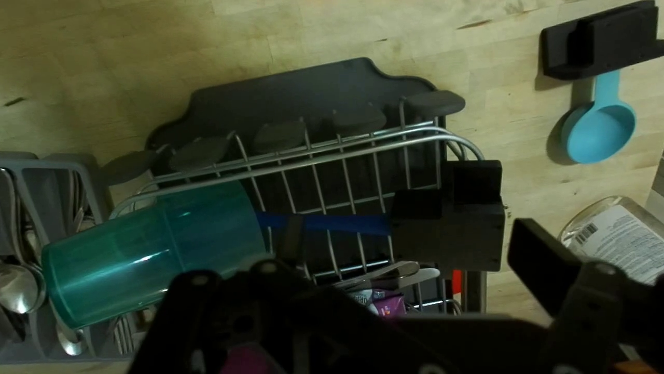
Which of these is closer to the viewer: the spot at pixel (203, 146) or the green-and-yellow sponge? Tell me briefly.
I don't see any green-and-yellow sponge in this image.

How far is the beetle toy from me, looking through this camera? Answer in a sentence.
I can't tell, because I don't see any beetle toy.

how far between the spot at pixel (295, 133) and the light blue scoop seen at (598, 132)
Tell me briefly.
I get 34.8 cm.

